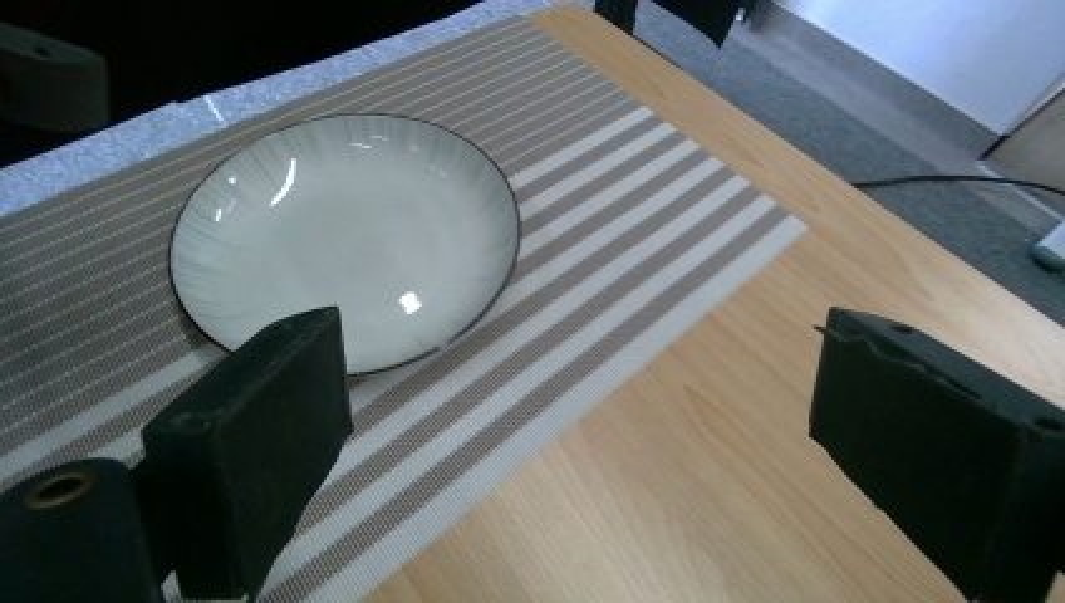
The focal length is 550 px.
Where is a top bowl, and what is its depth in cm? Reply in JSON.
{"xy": [352, 217], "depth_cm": 32.4}
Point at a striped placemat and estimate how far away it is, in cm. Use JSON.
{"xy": [651, 229], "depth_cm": 34.2}
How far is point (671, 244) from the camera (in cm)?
33.7
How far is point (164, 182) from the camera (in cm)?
33.6
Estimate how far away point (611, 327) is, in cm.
30.1
